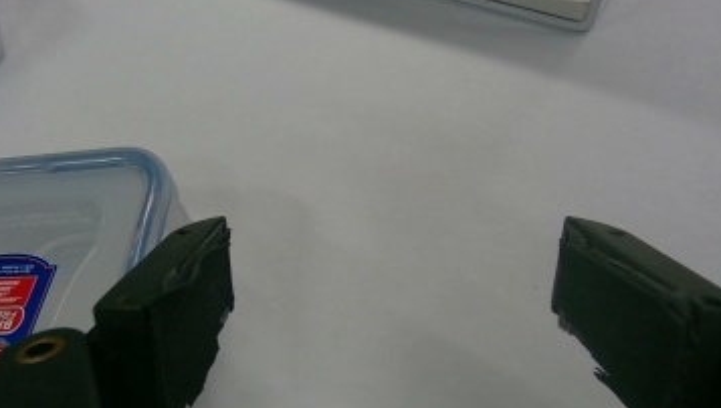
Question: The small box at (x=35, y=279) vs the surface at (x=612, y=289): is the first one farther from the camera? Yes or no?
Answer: Yes.

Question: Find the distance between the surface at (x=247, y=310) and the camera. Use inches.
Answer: 6.6 in.

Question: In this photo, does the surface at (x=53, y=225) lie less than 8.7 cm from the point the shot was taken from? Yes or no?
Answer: No.

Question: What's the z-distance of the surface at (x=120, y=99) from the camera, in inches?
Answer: 9.6 in.

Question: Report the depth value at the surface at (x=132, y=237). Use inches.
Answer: 5.1 in.

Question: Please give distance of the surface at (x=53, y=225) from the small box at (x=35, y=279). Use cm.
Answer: 1.9 cm.

